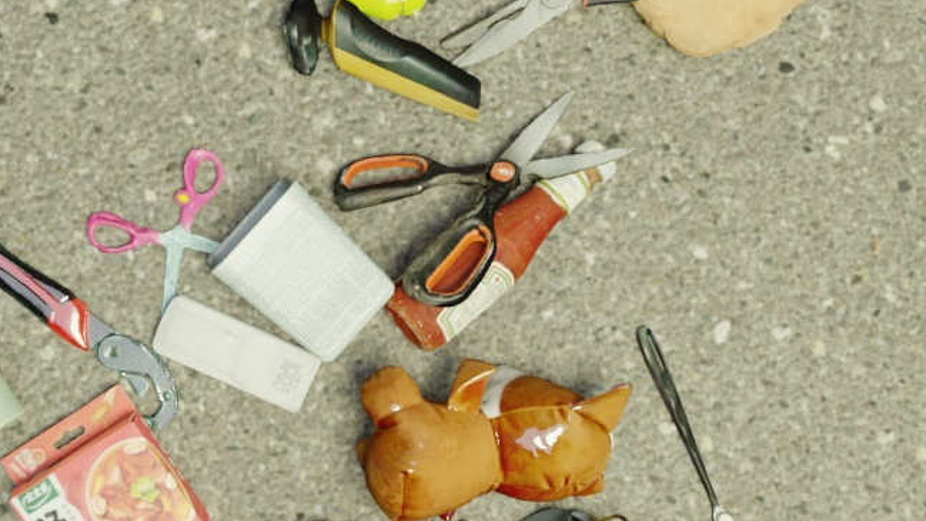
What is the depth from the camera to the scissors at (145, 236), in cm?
100.9
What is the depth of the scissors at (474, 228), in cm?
97.8
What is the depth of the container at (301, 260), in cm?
97.1
